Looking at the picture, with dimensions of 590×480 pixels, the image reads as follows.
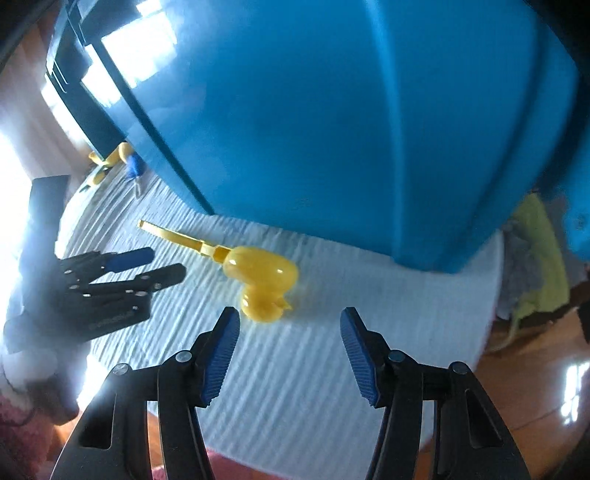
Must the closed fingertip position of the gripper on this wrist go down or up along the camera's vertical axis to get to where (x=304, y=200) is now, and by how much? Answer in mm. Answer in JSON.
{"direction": "up", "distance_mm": 73}

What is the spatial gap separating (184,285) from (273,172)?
151 millimetres

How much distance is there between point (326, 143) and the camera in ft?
0.335

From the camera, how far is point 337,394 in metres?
0.132

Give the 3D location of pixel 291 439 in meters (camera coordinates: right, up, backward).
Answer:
(0.000, -0.132, -0.120)

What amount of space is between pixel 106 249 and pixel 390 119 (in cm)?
44.8

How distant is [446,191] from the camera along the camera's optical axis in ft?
0.291

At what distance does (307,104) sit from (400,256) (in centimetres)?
12.3

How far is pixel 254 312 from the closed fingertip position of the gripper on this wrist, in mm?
41

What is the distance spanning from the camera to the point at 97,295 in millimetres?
109

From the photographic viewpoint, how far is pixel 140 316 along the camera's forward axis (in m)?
0.128

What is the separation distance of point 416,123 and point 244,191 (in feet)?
0.465

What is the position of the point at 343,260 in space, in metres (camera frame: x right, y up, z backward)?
(0.044, -0.007, -0.186)

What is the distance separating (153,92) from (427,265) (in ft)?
0.763

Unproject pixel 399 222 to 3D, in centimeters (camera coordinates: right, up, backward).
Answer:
(6.5, 1.8, -12.5)

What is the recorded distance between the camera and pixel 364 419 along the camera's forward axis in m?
0.117

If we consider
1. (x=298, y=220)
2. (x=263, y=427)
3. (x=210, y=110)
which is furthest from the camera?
(x=298, y=220)

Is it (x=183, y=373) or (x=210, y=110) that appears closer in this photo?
(x=183, y=373)

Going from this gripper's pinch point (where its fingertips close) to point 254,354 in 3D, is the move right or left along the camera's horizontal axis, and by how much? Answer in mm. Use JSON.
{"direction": "left", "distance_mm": 29}

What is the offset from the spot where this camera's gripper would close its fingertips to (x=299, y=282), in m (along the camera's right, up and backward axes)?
(0.006, 0.011, -0.057)

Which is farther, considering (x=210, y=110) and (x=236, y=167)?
(x=236, y=167)

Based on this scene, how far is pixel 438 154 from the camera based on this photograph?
74 millimetres

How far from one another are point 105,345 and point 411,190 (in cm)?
34.9

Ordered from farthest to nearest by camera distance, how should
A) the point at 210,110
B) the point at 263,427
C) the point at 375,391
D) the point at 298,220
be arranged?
the point at 298,220, the point at 263,427, the point at 210,110, the point at 375,391

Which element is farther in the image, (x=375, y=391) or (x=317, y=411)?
(x=317, y=411)

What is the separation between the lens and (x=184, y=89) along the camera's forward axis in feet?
0.319

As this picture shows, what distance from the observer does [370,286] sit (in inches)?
6.63
